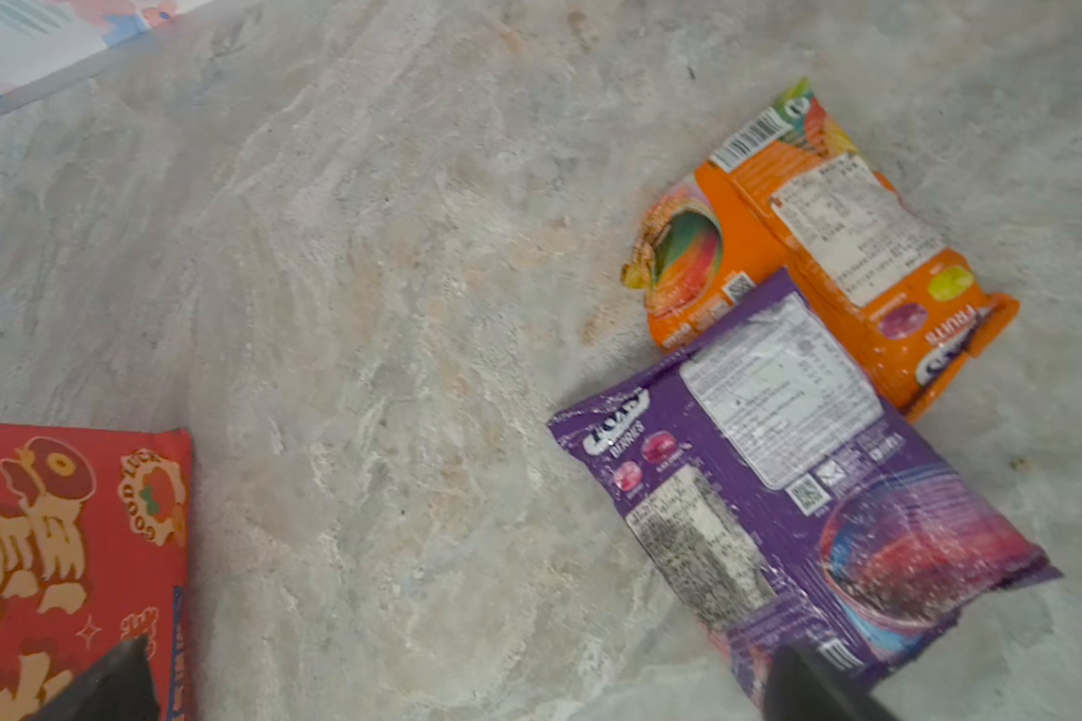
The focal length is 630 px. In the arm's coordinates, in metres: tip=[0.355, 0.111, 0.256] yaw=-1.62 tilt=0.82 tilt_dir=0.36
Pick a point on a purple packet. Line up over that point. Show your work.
Purple packet: pixel (807, 525)
Going straight down, the gripper lands at: (648, 553)
Offset right in the picture ≈ 0.067 m
Offset up in the picture ≈ 0.014 m
Picture right, in the arm's axes = (cos(yaw), sin(yaw)) = (cos(-1.62), sin(-1.62)) = (-0.049, -0.999)
Picture up, in the arm's axes = (-sin(yaw), cos(yaw)) = (0.999, -0.049)
Move = offset right × picture right + offset up × picture up = 0.067 × (-0.049, -0.999) + 0.014 × (0.999, -0.049) = (0.011, -0.068) m
Goal = tip + move = (0.355, 0.111) + (0.011, -0.068) = (0.366, 0.043) m
Length of the move = √(0.011² + (-0.068)²) = 0.069 m
Already lined up (within 0.02 m)? 0.069 ≥ 0.02, so no
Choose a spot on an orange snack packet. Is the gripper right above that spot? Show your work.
Orange snack packet: pixel (788, 201)
Going straight down, the gripper lands at: (648, 553)
Offset right in the picture ≈ 0.078 m
Offset up in the picture ≈ 0.146 m
Picture right, in the arm's axes = (cos(yaw), sin(yaw)) = (cos(-1.62), sin(-1.62)) = (-0.049, -0.999)
Picture up, in the arm's axes = (-sin(yaw), cos(yaw)) = (0.999, -0.049)
Move = offset right × picture right + offset up × picture up = 0.078 × (-0.049, -0.999) + 0.146 × (0.999, -0.049) = (0.142, -0.085) m
Goal = tip + move = (0.355, 0.111) + (0.142, -0.085) = (0.497, 0.026) m
Length of the move = √(0.142² + (-0.085)²) = 0.165 m
Lined up (within 0.02 m)? 0.165 ≥ 0.02, so no
